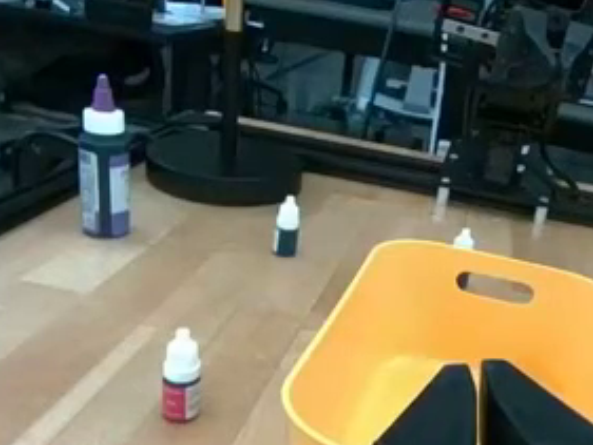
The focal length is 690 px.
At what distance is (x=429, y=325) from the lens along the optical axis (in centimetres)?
41.4

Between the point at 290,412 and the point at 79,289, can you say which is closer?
the point at 290,412

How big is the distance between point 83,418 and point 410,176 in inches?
19.12

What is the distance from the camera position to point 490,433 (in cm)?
8.5

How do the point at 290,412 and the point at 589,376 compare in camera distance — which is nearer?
the point at 290,412

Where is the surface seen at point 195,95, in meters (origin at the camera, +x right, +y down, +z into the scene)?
(-0.303, -0.394, 2.275)

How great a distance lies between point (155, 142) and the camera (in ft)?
2.38

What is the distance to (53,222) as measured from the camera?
57.7cm

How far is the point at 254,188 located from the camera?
0.66 meters

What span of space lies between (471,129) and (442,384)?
65.8 centimetres

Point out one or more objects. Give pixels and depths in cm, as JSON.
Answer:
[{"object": "tray", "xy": [467, 340], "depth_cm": 40.9}]

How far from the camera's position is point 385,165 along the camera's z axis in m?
0.77

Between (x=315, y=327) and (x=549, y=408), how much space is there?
38.1 centimetres

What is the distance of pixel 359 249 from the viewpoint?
587mm

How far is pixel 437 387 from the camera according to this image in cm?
8.9

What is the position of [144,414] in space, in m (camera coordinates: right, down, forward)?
(-0.076, 0.099, 0.363)

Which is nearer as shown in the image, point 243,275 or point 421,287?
point 421,287

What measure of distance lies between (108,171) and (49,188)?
0.10 m
